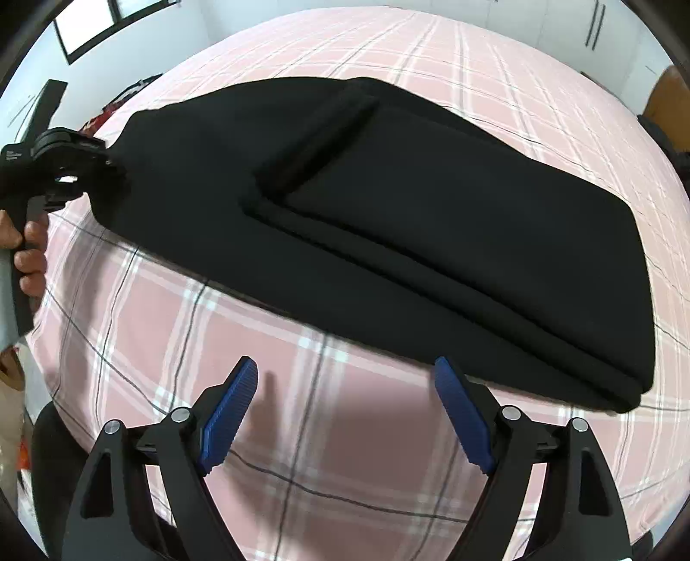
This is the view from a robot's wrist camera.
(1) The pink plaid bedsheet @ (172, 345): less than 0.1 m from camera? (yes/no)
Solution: no
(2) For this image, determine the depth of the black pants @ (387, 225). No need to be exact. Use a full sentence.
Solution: Looking through the camera, the black pants @ (387, 225) is about 0.15 m away.
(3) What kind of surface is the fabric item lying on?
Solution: A bed-like surface with a pink plaid cover
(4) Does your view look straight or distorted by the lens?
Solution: Distorted, with a wide-angle fisheye curve
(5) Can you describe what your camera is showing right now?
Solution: A folded black garment or cloth lies across a checked pink sheet, with my two blue-tipped gripper fingers in the foreground. At the left, a hand holds another black gripper device that reaches to the end of the black fabric. White cabinet doors and part of a window are visible in the background.
